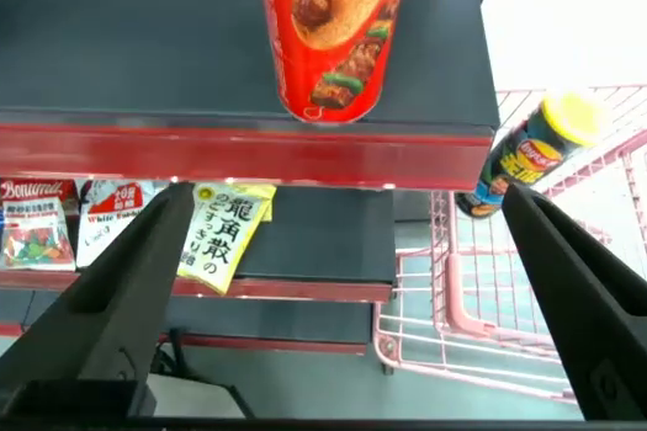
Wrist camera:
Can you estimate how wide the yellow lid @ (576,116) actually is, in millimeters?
I'd estimate 61 mm.
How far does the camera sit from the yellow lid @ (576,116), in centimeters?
About 38.9 cm.
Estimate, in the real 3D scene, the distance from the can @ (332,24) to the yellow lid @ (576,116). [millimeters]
326 mm or so.
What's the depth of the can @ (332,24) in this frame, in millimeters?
Around 176 mm.
